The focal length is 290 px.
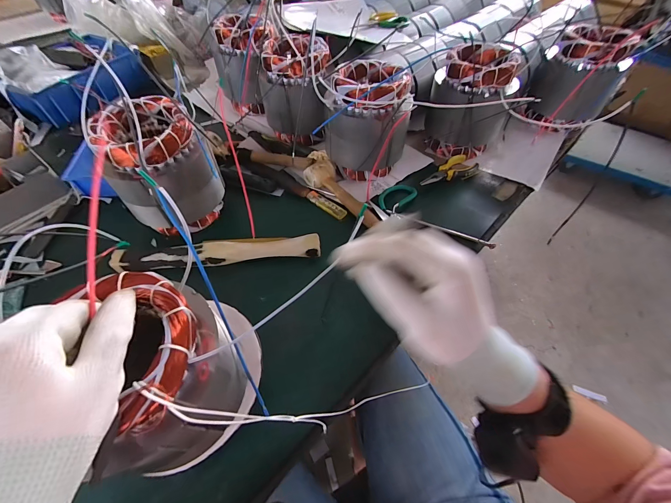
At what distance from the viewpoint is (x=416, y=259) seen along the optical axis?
0.202m

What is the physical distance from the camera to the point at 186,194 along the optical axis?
1.572 ft

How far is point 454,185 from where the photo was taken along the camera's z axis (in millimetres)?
612

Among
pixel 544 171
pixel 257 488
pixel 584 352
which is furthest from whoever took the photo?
pixel 584 352

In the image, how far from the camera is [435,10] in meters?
0.898

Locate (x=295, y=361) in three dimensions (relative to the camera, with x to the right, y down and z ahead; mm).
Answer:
(-54, 149, 395)

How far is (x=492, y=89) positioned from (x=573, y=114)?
9.90 inches

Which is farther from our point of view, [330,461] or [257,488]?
[330,461]

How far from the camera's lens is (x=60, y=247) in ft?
1.720

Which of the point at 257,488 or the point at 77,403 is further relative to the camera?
the point at 257,488

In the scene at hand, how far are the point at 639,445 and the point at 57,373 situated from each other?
44.1 cm

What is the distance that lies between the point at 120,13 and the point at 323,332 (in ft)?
3.572

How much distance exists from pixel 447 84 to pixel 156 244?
0.632m

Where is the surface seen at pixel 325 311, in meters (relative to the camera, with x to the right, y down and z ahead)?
(-0.014, 0.084, 0.408)

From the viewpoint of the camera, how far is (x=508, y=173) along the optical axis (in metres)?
0.662

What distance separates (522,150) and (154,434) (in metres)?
0.823

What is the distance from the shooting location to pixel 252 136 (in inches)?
26.35

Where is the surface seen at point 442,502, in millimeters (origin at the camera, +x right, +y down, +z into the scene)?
(160, 378, 441)

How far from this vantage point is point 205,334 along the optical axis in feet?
0.908

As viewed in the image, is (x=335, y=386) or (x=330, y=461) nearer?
(x=335, y=386)

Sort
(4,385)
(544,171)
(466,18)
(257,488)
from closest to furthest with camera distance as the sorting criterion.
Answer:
1. (4,385)
2. (257,488)
3. (544,171)
4. (466,18)

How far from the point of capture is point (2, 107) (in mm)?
704
